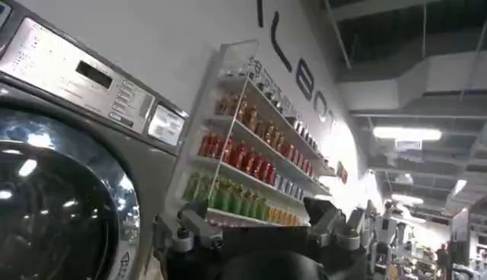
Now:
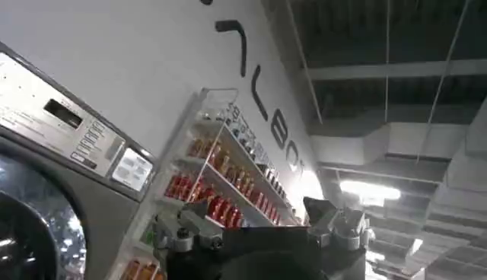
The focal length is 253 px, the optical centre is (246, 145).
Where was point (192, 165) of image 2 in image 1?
[221, 123]
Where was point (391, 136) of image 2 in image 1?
[430, 72]
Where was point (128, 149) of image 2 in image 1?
[158, 106]
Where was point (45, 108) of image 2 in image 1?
[77, 70]
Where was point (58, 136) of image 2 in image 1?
[94, 97]
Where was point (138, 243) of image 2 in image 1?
[180, 201]
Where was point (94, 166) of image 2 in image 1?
[131, 124]
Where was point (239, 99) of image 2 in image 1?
[259, 51]
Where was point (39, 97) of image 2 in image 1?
[70, 59]
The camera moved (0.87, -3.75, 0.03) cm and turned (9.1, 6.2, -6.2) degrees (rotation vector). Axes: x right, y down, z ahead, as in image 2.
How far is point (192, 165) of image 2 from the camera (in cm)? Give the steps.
Same point in image 1: (221, 123)
Lens distortion: small
With the camera's turn undone = (221, 123) rotated by (-9.1, -6.2, 6.2) degrees = (193, 159)
Shift in y = 159 - 165 = -6 px, too small to triangulate
Estimated depth ≈ 180.0 cm
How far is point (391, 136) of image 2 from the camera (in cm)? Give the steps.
Same point in image 1: (430, 72)
Lens distortion: small
With the camera's turn undone = (430, 72) rotated by (-9.1, -6.2, 6.2) degrees = (391, 134)
Shift in y = 134 - 136 = -2 px, too small to triangulate
Estimated depth ≈ 519.2 cm
